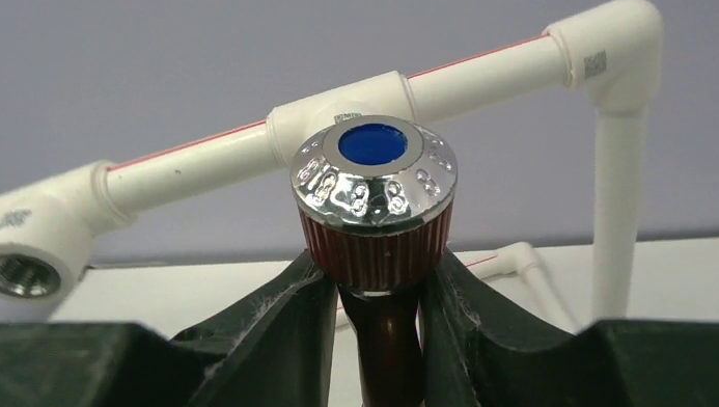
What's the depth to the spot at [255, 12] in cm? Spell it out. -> forty-seven centimetres
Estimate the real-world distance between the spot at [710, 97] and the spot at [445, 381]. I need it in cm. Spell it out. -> forty-nine centimetres
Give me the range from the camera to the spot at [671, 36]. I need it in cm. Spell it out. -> forty centimetres
